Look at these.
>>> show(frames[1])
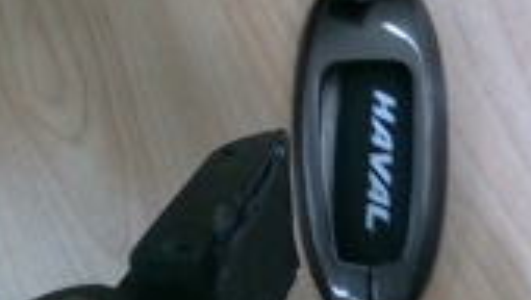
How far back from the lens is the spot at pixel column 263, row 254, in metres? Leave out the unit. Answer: 0.082
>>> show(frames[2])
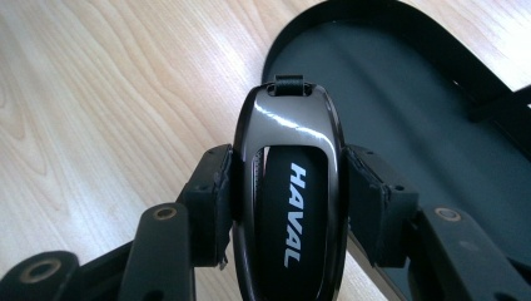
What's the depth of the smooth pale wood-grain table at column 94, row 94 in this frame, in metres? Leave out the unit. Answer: 0.237
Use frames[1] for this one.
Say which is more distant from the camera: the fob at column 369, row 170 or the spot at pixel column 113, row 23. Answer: spot at pixel column 113, row 23
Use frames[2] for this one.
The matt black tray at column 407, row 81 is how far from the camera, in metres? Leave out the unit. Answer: 0.228
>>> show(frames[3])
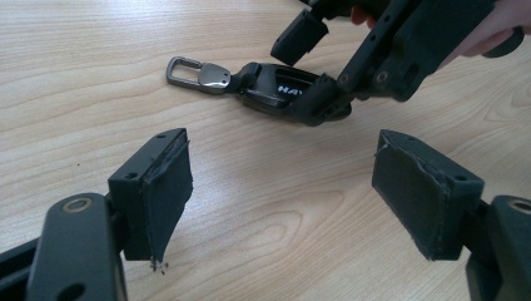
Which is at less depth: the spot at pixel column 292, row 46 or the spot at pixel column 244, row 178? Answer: spot at pixel column 244, row 178
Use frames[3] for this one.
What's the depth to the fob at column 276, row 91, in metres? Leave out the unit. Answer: 0.185
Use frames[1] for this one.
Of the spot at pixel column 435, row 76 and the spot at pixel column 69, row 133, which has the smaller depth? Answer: spot at pixel column 435, row 76
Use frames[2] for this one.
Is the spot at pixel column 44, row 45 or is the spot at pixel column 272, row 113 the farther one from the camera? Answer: spot at pixel column 44, row 45
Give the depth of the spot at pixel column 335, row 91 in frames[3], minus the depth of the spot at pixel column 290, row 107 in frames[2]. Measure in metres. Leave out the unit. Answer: 0.064
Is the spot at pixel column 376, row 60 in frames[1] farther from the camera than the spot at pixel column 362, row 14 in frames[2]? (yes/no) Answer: no
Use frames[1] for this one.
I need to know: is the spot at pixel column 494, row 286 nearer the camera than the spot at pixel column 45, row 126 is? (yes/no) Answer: yes
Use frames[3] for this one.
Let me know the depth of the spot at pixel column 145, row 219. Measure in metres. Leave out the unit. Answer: 0.074
